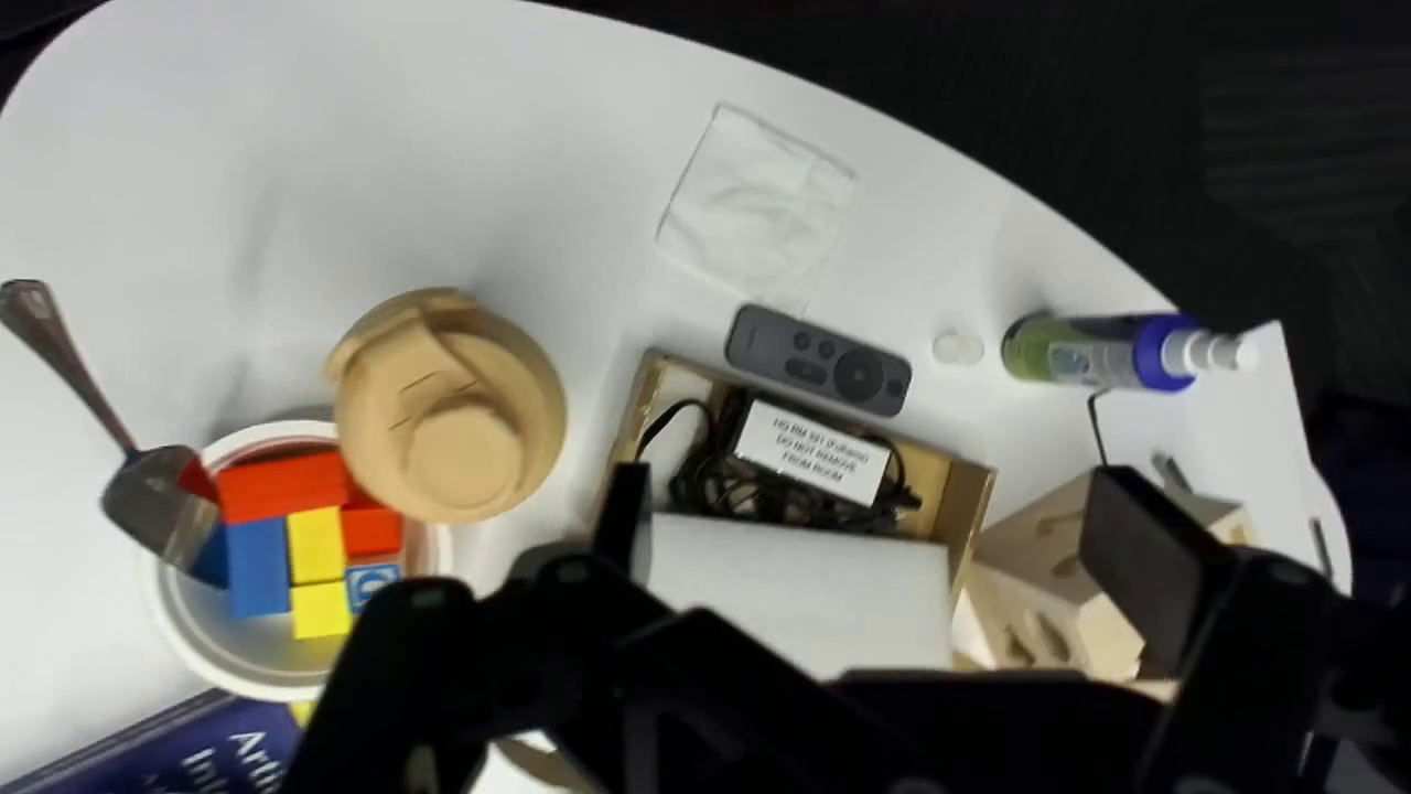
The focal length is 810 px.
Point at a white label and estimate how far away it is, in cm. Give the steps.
Position in the image: (811, 452)
Endpoints: (742, 427), (881, 480)
Span in the image = sqrt((881 - 742)^2 + (480 - 427)^2) = 149 px
Actual span ≈ 10.1 cm
Distance from the camera = focal length * actual span / span in the image = 810 * 10.1 / 149 = 54.9 cm
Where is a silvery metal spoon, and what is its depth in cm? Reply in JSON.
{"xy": [149, 486], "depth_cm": 42.1}
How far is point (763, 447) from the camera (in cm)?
51.1
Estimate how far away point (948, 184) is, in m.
0.58
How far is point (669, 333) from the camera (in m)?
0.54
